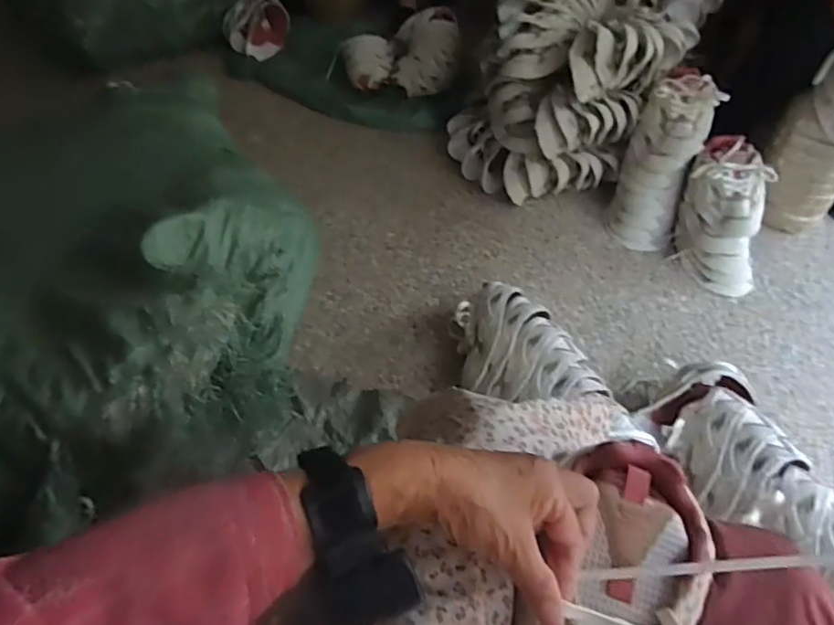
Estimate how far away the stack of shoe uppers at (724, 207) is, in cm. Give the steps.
Endpoints: (743, 136), (710, 292)
Real size ≈ 33.9 cm
Size in pixels = √((743 − 710)² + (292 − 136)²) = 159 px
Focal length ≈ 550 px
Distance = focal length × real size / size in pixels = 550 × 33.9 / 159 = 117.3 cm
